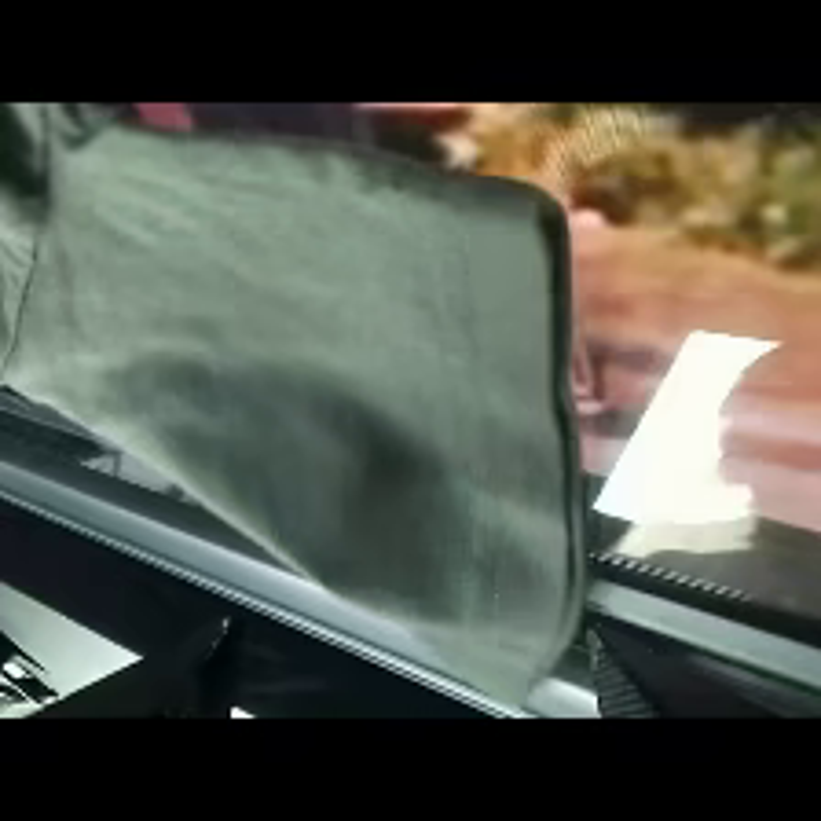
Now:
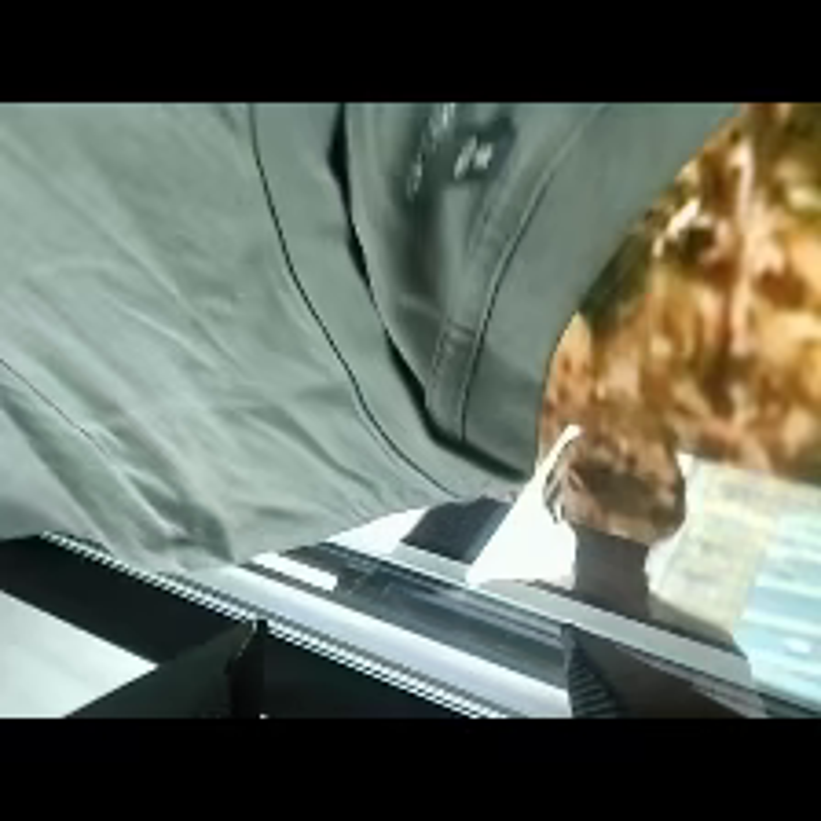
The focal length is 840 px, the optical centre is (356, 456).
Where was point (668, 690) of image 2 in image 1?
on the gripper
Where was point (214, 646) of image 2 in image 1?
on the gripper
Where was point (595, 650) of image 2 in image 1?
on the gripper
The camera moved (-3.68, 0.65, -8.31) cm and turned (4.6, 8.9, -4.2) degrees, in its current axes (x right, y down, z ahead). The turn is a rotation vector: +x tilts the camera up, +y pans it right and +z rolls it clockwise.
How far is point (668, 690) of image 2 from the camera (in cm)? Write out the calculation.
In image 1: it moves with the camera, so can't triangulate
Estimated depth ≈ 12.2 cm
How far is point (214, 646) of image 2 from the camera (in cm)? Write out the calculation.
In image 1: it moves with the camera, so can't triangulate
Estimated depth ≈ 13.5 cm
